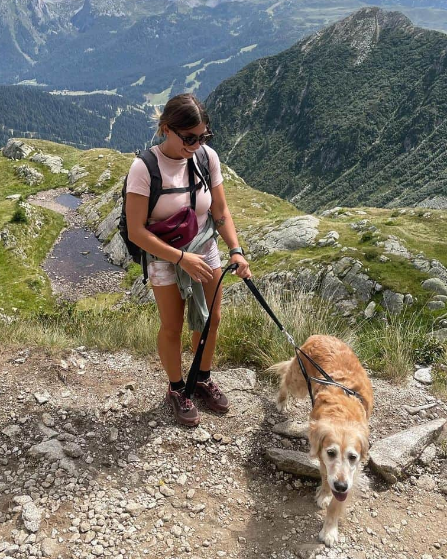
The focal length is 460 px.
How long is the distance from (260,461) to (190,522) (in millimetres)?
1114

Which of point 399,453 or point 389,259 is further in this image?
point 389,259

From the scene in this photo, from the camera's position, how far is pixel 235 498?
4.84 metres

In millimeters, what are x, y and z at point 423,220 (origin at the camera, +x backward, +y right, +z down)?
(-25365, 10815, -3266)

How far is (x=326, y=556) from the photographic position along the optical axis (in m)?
4.16

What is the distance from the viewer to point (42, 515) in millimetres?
4348

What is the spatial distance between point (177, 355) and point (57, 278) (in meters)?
29.8

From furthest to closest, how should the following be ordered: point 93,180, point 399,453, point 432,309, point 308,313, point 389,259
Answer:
point 93,180, point 389,259, point 432,309, point 308,313, point 399,453

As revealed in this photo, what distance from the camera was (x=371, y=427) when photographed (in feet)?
19.6

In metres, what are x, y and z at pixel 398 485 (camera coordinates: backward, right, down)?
(-5.02, 1.78, 2.09)

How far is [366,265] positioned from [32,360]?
12.7 meters

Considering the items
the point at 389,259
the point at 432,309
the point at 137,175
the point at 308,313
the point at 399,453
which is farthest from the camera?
the point at 389,259

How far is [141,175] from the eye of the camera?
4.22 meters

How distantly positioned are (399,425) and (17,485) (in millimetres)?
4417

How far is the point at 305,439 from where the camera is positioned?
5699mm

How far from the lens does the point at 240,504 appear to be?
478cm

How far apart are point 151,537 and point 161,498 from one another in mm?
453

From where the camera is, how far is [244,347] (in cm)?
724

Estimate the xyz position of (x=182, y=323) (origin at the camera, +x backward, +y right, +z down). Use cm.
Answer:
(-510, -46, 48)

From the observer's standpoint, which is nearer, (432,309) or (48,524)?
(48,524)

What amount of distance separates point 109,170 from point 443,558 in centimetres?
4931

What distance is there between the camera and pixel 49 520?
4324 mm

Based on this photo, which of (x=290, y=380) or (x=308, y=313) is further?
(x=308, y=313)
